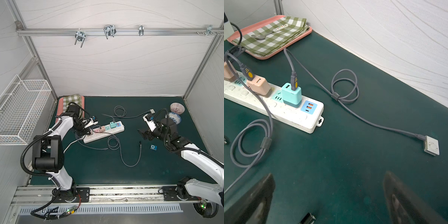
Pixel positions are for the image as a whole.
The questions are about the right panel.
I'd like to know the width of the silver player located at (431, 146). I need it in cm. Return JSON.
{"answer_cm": 3.7}

